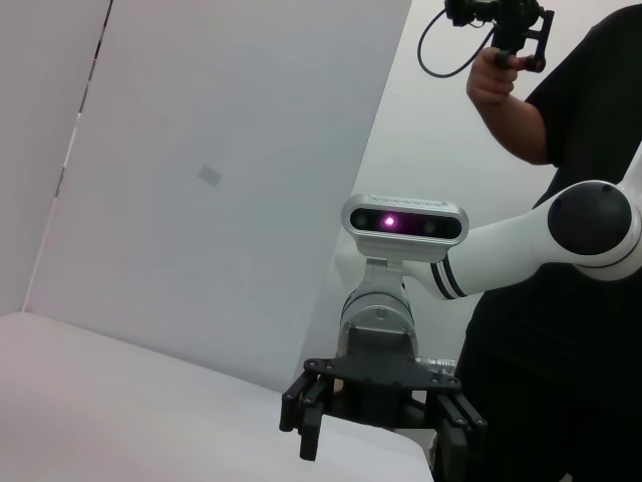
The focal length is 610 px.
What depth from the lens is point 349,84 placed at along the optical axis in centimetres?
85.4

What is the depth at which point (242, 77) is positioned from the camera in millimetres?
865

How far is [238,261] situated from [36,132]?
0.312 m

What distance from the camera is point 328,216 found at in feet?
2.852

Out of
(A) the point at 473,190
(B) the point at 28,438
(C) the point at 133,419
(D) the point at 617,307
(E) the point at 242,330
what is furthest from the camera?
(A) the point at 473,190

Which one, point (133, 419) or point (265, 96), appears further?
point (265, 96)

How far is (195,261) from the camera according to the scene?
0.886m

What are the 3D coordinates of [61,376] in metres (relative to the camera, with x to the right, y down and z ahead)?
(-0.290, 0.152, 0.709)

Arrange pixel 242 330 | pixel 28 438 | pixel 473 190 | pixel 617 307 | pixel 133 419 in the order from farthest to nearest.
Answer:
1. pixel 473 190
2. pixel 242 330
3. pixel 617 307
4. pixel 133 419
5. pixel 28 438

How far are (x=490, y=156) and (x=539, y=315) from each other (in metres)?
1.458

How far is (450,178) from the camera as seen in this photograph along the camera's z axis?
224.1cm

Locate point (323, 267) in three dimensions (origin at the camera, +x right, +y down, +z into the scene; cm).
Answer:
(1.3, 3.4, 87.5)

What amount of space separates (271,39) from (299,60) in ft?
0.161

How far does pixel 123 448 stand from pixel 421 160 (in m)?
1.822

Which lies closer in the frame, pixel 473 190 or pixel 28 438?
pixel 28 438

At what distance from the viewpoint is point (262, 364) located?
2.915 feet

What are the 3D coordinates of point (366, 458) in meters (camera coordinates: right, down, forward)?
(0.063, 0.261, 0.746)

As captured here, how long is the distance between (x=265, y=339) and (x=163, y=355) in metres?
0.149

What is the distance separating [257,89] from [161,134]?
152 millimetres

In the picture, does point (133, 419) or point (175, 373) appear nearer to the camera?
point (133, 419)

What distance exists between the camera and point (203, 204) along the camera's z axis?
0.881 metres

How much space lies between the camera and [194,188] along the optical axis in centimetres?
88.0

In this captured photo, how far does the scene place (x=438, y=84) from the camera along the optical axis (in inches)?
87.41
